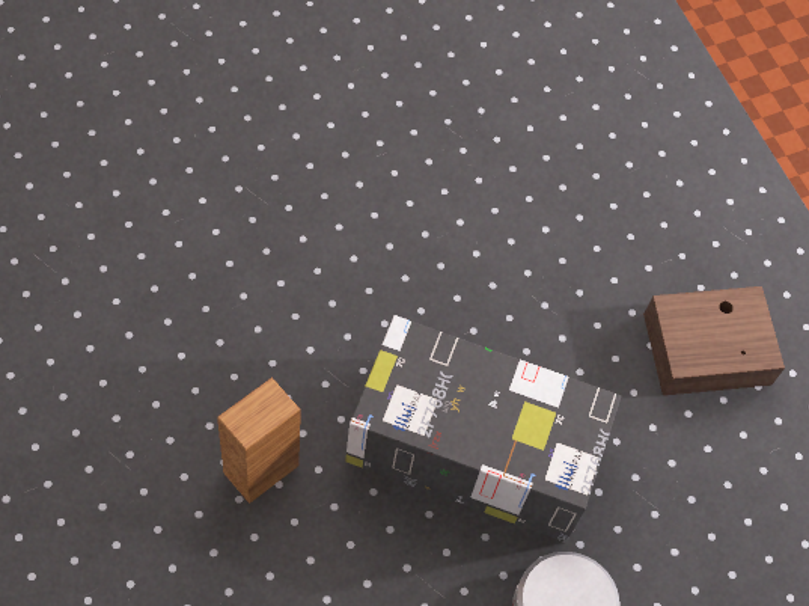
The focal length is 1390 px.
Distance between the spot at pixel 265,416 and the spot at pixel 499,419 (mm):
196 mm
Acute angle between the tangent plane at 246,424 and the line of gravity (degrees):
90°
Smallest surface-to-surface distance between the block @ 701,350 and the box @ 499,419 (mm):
72 mm
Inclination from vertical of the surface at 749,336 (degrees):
90°
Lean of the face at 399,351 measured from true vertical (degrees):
90°
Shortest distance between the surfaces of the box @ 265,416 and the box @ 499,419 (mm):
41 mm
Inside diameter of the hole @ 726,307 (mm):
13 mm
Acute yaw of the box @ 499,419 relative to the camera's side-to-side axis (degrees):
20°
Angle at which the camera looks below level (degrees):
62°
